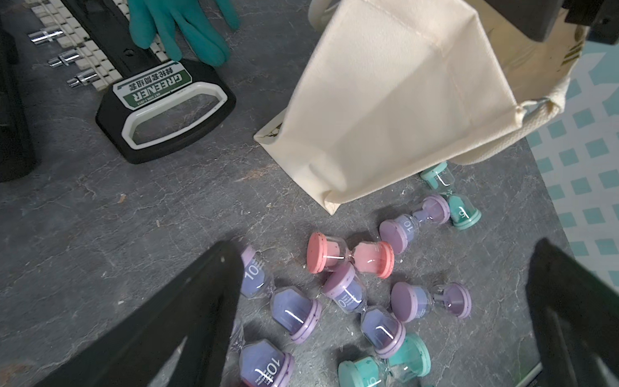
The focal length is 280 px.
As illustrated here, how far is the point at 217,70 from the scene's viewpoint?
338mm

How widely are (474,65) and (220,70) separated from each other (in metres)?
0.286

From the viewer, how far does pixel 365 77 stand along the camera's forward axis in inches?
7.40

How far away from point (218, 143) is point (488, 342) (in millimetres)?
460

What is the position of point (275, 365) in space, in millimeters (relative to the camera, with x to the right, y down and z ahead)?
(-30, 146, 266)

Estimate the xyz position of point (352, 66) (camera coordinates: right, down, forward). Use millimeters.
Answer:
(30, -81, 184)

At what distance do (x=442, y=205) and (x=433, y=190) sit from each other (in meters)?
0.046

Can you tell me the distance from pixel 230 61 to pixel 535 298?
360 mm

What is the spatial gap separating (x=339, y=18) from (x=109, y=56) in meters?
0.251

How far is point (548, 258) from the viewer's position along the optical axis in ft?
0.256

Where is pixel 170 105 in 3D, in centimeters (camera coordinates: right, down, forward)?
(-14.1, -8.5, 29.7)

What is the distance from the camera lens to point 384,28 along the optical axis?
15.5 cm

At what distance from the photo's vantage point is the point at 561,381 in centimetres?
7.1

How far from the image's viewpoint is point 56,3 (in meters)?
0.283

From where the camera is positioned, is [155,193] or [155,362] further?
[155,193]

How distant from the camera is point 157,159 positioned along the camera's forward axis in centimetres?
28.9

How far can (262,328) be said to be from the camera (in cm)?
30.8

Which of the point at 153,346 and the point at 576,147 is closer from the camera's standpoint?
the point at 153,346

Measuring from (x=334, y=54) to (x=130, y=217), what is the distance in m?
0.247

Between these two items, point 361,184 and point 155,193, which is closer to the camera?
point 361,184

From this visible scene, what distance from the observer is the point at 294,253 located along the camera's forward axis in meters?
0.335

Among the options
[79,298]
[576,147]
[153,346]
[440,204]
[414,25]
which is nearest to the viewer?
[153,346]

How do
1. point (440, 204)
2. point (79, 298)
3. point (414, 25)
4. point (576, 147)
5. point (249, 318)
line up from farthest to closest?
point (576, 147) > point (440, 204) > point (249, 318) > point (79, 298) > point (414, 25)
